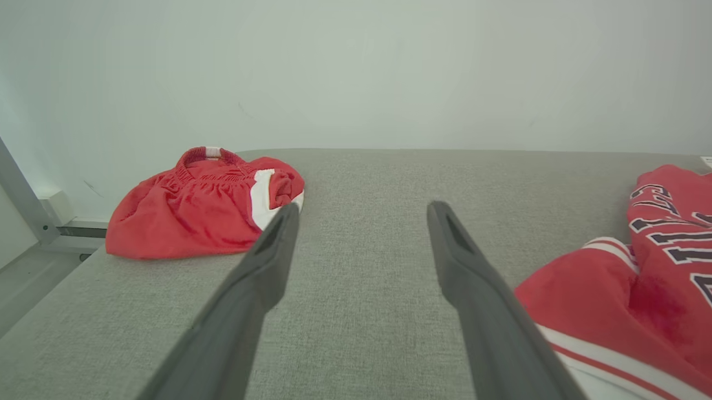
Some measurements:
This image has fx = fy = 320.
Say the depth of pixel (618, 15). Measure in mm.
Around 500 mm.

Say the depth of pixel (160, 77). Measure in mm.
Around 626 mm.

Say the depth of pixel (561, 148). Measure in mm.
Around 610 mm.

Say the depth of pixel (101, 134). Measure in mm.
Around 698 mm.

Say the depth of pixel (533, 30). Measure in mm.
Around 525 mm.

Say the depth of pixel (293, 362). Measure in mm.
Around 198 mm.

